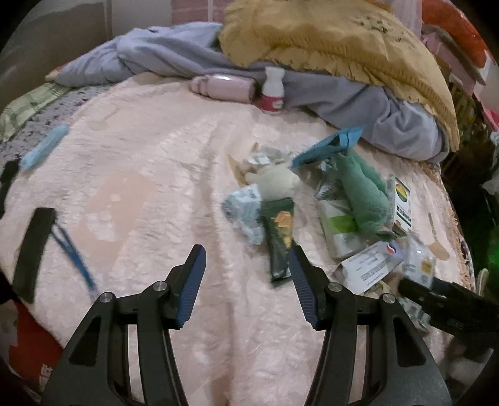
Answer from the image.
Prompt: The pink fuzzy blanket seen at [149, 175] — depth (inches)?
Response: 10 inches.

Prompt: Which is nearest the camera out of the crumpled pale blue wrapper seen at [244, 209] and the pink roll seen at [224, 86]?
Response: The crumpled pale blue wrapper.

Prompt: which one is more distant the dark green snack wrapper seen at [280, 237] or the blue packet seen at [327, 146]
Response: The blue packet.

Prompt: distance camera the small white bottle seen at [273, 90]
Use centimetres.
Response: 36 centimetres.

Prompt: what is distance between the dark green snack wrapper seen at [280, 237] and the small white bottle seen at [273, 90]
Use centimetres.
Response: 32 centimetres.

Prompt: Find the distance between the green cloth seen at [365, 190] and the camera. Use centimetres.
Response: 20 centimetres.

